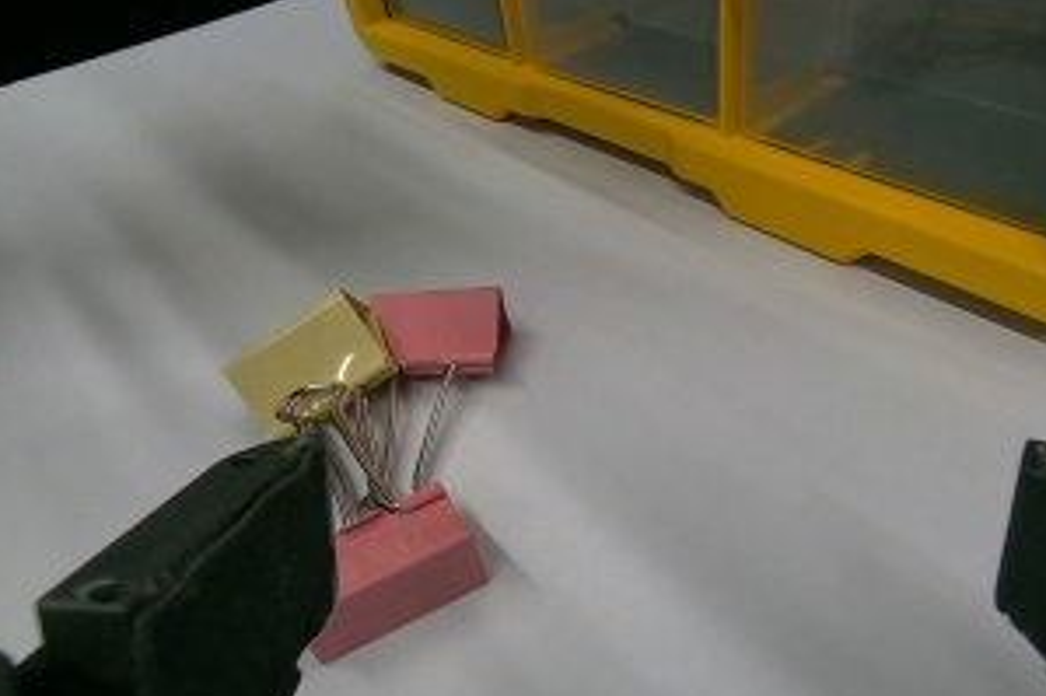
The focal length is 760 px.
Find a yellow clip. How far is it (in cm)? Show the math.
Location: (320, 351)
Edges: (251, 407), (377, 323)
Apparent size = sqrt((377 - 251)^2 + (407 - 323)^2) = 151 px
Real size: about 4.2 cm
Distance = focal length * real size / apparent size = 760 * 4.2 / 151 = 21.1 cm
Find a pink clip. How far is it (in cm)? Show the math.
Location: (407, 557)
Edges: (357, 525), (404, 619)
Apparent size = sqrt((404 - 357)^2 + (619 - 525)^2) = 105 px
Real size: about 2.5 cm
Distance = focal length * real size / apparent size = 760 * 2.5 / 105 = 18.1 cm
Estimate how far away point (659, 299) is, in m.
0.248
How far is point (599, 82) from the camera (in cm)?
30.8
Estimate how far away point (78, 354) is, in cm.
26.9
